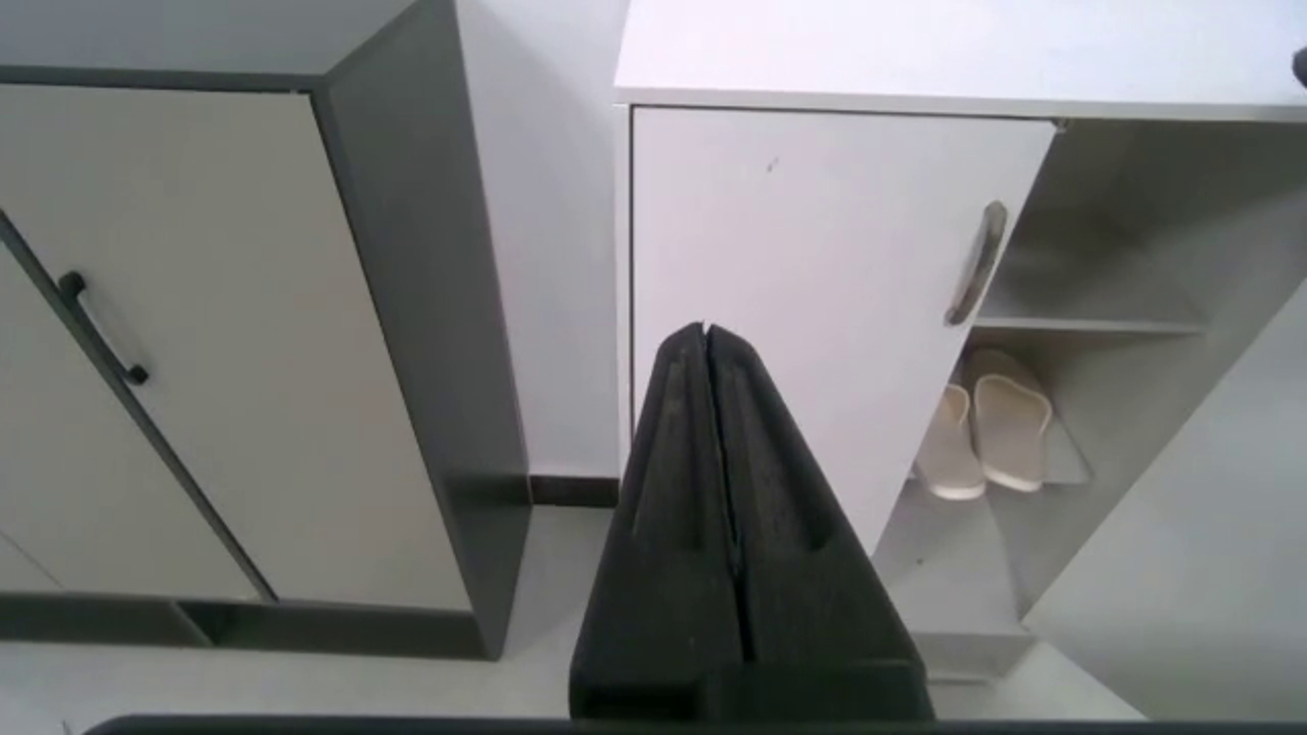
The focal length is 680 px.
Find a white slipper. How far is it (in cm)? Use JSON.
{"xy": [1013, 409], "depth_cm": 76.4}
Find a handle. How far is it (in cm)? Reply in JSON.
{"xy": [995, 213], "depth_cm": 40.9}
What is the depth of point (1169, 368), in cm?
60.5
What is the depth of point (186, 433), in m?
0.61
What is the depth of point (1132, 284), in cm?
62.1
